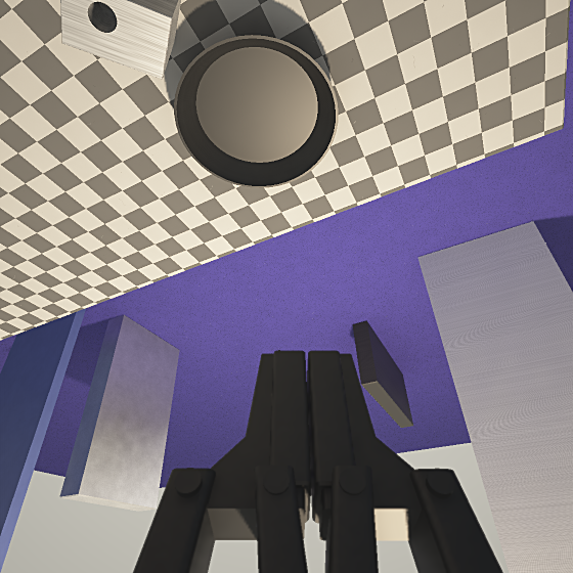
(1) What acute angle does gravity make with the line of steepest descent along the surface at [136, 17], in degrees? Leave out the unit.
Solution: 90
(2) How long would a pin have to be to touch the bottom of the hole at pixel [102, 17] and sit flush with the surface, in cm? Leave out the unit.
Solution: 2.4
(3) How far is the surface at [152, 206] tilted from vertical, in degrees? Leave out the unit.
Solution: 90
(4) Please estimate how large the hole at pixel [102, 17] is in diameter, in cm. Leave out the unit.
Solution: 1.6
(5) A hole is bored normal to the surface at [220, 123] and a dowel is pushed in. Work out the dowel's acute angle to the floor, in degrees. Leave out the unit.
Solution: 90
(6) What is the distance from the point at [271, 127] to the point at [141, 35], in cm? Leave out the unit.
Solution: 13.4
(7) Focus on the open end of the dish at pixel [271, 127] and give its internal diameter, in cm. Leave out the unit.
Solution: 13.0
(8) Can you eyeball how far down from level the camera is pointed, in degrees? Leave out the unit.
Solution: 37
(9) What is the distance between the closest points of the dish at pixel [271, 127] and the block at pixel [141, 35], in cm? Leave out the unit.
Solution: 1.3
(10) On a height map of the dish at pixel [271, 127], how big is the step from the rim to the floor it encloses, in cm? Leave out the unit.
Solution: 1.9
